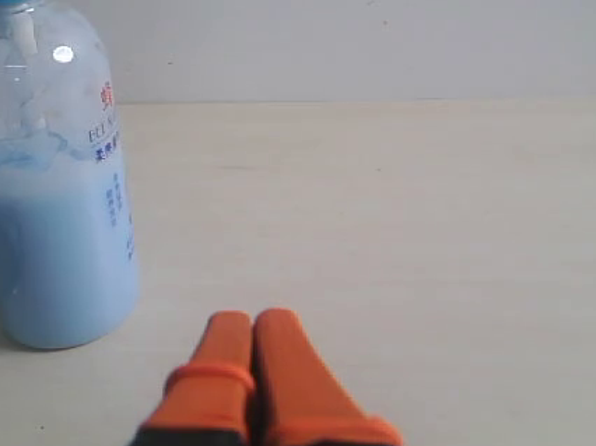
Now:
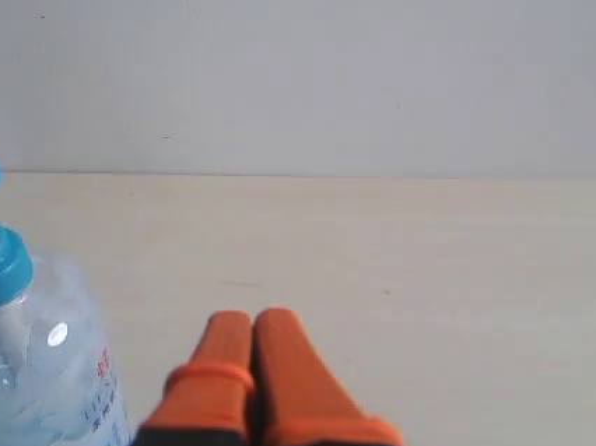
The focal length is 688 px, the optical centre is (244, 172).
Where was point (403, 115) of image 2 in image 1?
[390, 25]
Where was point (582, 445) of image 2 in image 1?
[571, 258]
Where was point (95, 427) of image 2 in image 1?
[98, 158]
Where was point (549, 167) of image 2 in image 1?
[531, 78]
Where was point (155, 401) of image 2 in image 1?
[156, 242]
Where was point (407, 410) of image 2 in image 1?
[399, 240]
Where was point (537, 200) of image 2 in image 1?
[522, 107]
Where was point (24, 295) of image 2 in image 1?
[33, 5]
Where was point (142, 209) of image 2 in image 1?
[145, 122]
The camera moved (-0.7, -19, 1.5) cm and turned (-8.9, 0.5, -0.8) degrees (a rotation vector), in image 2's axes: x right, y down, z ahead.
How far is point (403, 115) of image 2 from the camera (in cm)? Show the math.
In image 1: (390, 25)
Lens distortion: small
Without the rotation = (390, 25) rotated by (8.9, -0.5, 0.8) degrees = (393, -89)
Shift in y = -89 - 115 = -204 px
Pixels from centre = -89 - 172 = -261 px
Depth = (focal length * move down - pixels from centre * move ahead) / shift = (688 * (-19) - (-261) * 1.5) / (-204) = (-13072 - (-391.5)) / (-204) = -12680.5 / (-204) = 62.2 cm
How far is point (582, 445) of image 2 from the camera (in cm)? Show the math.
In image 1: (571, 258)
Lens distortion: small
Without the rotation = (571, 258) rotated by (8.9, -0.5, 0.8) degrees = (561, 155)
Shift in y = 155 - 445 = -290 px
Pixels from centre = 155 - 172 = -17 px
Depth = (focal length * move down - pixels from centre * move ahead) / shift = (688 * (-19) - (-17) * 1.5) / (-290) = (-13072 - (-25.5)) / (-290) = -13046.5 / (-290) = 45.0 cm
